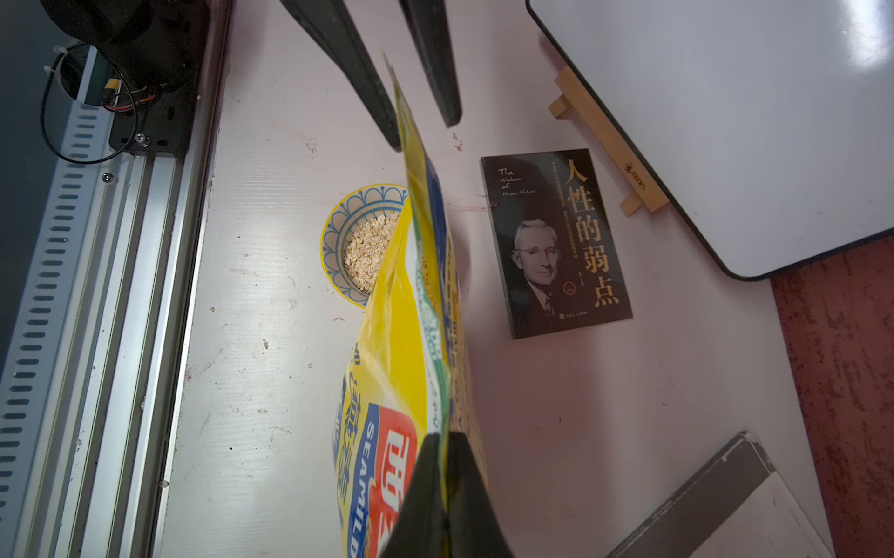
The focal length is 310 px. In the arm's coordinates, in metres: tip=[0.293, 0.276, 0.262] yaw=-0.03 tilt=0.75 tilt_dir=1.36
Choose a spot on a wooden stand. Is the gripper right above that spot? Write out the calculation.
Wooden stand: at (575, 97)
Where the gripper would land: (405, 390)
Offset right in the picture ≈ 0.188 m
Offset up in the picture ≈ 0.316 m
Picture right, in the arm's axes = (cos(yaw), sin(yaw)) = (cos(-0.03), sin(-0.03)) = (1.000, -0.030)
Picture up, in the arm's axes = (-sin(yaw), cos(yaw)) = (0.030, 1.000)
Move = offset right × picture right + offset up × picture up = 0.188 × (1.000, -0.030) + 0.316 × (0.030, 1.000) = (0.197, 0.310) m
Target = tip + move = (0.293, 0.276) + (0.197, 0.310) = (0.490, 0.586) m
Distance to move = √(0.197² + 0.310²) = 0.367 m
Lined up (within 0.02 m)? 0.367 ≥ 0.02, so no
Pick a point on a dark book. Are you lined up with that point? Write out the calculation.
Dark book: at (563, 280)
Where the gripper would land: (405, 390)
Offset right in the picture ≈ 0.179 m
Offset up in the picture ≈ 0.115 m
Picture right, in the arm's axes = (cos(yaw), sin(yaw)) = (cos(-0.03), sin(-0.03)) = (1.000, -0.030)
Picture up, in the arm's axes = (-sin(yaw), cos(yaw)) = (0.030, 1.000)
Move = offset right × picture right + offset up × picture up = 0.179 × (1.000, -0.030) + 0.115 × (0.030, 1.000) = (0.182, 0.110) m
Target = tip + move = (0.293, 0.276) + (0.182, 0.110) = (0.475, 0.386) m
Distance to move = √(0.182² + 0.110²) = 0.213 m
Lined up (within 0.02 m)? 0.213 ≥ 0.02, so no
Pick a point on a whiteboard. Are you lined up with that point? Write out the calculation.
Whiteboard: at (746, 94)
Where the gripper would land: (405, 390)
Offset right in the picture ≈ 0.301 m
Offset up in the picture ≈ 0.256 m
Picture right, in the arm's axes = (cos(yaw), sin(yaw)) = (cos(-0.03), sin(-0.03)) = (1.000, -0.030)
Picture up, in the arm's axes = (-sin(yaw), cos(yaw)) = (0.030, 1.000)
Move = offset right × picture right + offset up × picture up = 0.301 × (1.000, -0.030) + 0.256 × (0.030, 1.000) = (0.309, 0.247) m
Target = tip + move = (0.293, 0.276) + (0.309, 0.247) = (0.602, 0.523) m
Distance to move = √(0.309² + 0.247²) = 0.396 m
Lined up (within 0.02 m)? 0.396 ≥ 0.02, so no
